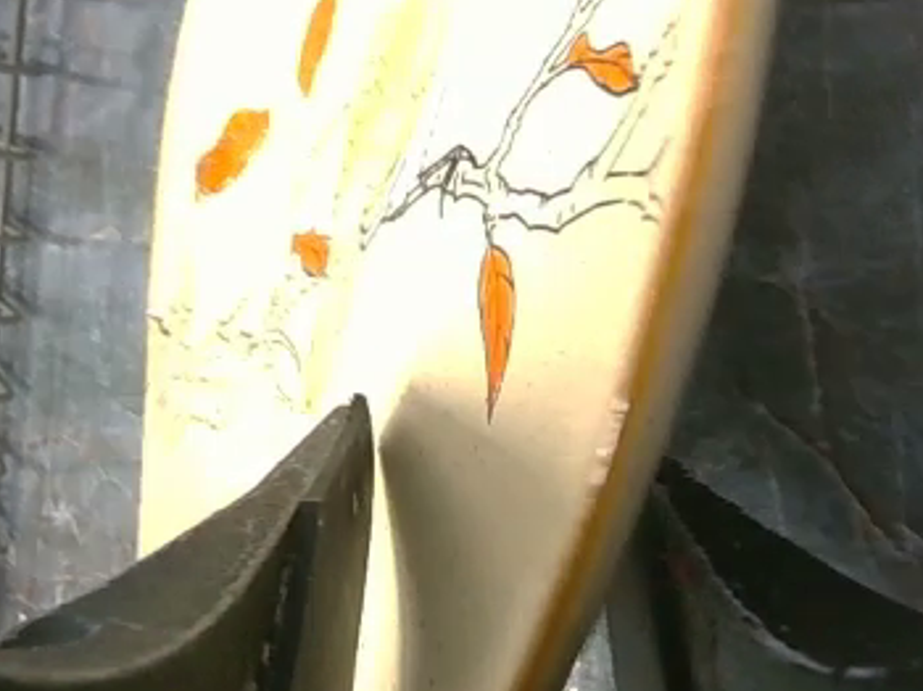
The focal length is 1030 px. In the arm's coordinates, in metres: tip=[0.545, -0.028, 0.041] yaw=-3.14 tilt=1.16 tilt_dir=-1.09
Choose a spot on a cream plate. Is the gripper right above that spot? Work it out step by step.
Cream plate: at (468, 75)
Spot straight below the gripper: (482, 433)
Offset right in the picture: about 0.008 m
Offset up in the picture: about 0.049 m
Picture right, in the arm's axes = (cos(yaw), sin(yaw)) = (cos(-3.14), sin(-3.14)) = (-1.000, -0.002)
Picture up, in the arm's axes = (-sin(yaw), cos(yaw)) = (0.002, -1.000)
Move = offset right * picture right + offset up * picture up = 0.008 * (-1.000, -0.002) + 0.049 * (0.002, -1.000) = (-0.008, -0.049) m
Goal = tip + move = (0.545, -0.028) + (-0.008, -0.049) = (0.537, -0.077) m
Length of the move = sqrt((-0.008)^2 + (-0.049)^2) = 0.050 m
Lined up (within 0.02 m)? 0.050 >= 0.02, so no
